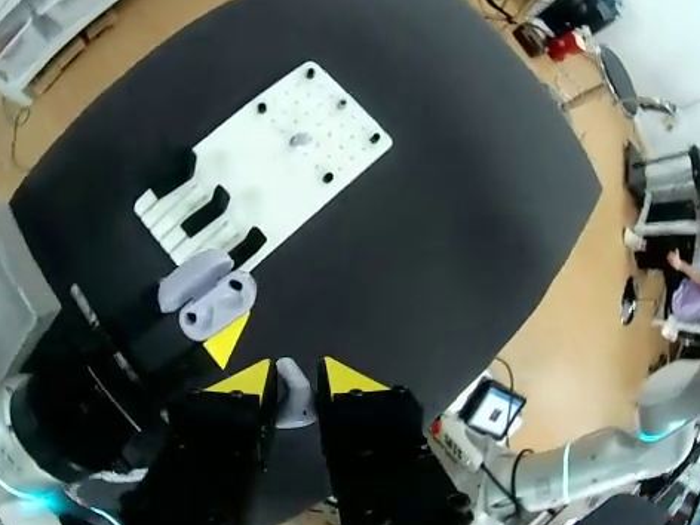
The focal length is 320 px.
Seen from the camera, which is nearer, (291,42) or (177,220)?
(177,220)

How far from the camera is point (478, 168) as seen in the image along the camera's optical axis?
1.344ft

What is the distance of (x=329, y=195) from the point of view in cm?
35.9

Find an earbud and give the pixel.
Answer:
(292, 381)

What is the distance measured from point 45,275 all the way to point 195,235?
0.26 m

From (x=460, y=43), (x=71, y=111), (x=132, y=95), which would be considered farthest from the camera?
(x=71, y=111)

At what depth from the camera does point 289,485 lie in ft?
1.19

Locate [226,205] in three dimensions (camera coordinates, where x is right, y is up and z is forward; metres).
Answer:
(-0.131, 0.061, 0.312)

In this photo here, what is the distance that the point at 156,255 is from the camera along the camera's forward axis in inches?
12.73

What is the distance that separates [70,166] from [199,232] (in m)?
0.23

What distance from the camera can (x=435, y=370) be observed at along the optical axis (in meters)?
0.40

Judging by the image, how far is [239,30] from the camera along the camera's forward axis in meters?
0.33

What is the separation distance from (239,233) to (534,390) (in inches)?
61.66

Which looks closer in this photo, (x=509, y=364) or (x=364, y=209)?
(x=364, y=209)

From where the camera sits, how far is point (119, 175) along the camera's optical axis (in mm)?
308

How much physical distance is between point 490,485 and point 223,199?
1.993 ft

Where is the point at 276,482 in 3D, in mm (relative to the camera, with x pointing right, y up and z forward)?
(-92, -317, 358)

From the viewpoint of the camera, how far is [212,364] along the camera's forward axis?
341 millimetres
